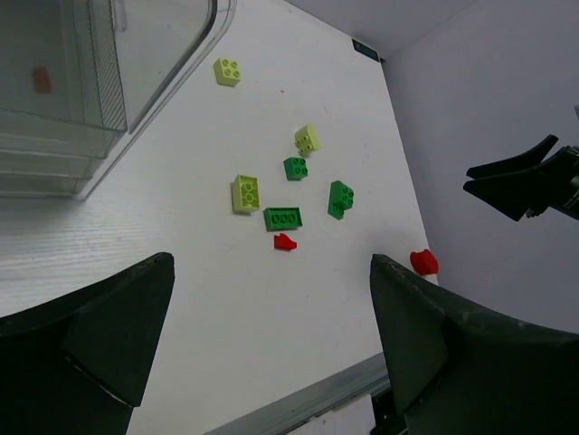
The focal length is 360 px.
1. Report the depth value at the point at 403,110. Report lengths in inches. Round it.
Somewhere near 37 in.
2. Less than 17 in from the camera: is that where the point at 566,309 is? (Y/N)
N
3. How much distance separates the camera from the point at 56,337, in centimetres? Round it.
7 cm or so.
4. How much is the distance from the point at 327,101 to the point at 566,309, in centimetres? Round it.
approx 62 cm
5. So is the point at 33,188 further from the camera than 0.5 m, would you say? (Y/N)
N
